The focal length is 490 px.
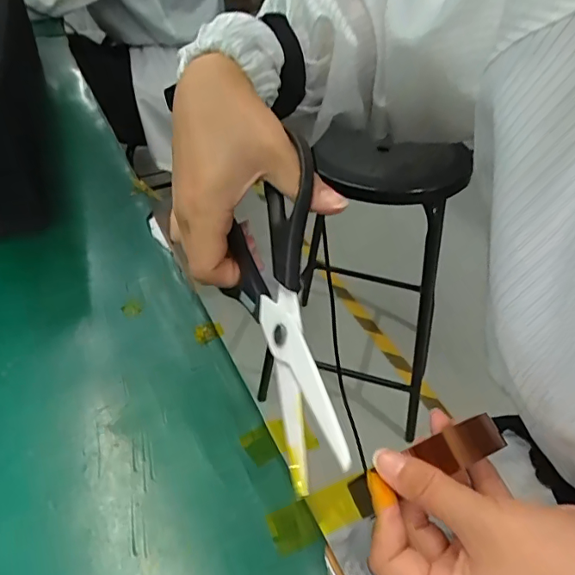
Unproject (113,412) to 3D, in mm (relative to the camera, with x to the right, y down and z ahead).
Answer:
(-96, 69, 270)

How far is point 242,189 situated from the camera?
272mm

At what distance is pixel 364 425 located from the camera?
1.225 metres

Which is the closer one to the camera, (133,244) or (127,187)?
(133,244)

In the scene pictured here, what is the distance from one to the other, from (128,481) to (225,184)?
15.9 centimetres

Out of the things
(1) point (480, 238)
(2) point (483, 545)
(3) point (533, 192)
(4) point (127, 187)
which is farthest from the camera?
(1) point (480, 238)

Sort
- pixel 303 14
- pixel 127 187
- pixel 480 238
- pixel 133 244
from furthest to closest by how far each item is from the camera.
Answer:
pixel 480 238 > pixel 127 187 > pixel 133 244 > pixel 303 14

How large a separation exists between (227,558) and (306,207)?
0.552ft

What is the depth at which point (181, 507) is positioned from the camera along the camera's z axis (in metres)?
0.231

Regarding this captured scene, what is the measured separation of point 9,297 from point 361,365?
104.7cm

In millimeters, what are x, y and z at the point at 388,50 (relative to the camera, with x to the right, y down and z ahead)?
(69, -162, 336)

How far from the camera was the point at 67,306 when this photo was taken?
1.107 ft

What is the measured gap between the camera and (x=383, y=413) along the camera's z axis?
1.130 m

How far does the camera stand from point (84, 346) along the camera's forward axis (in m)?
0.305

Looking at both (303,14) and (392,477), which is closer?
(392,477)

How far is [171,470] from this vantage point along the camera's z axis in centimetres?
24.4

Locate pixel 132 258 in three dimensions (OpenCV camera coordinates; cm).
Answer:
(-11.8, -2.2, 37.6)

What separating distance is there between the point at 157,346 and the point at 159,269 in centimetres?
7.7

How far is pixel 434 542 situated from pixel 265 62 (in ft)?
0.914

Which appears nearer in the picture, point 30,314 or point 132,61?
point 30,314

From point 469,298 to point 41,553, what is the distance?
3.224 feet

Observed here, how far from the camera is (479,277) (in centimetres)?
104.4

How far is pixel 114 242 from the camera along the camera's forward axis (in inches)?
15.33
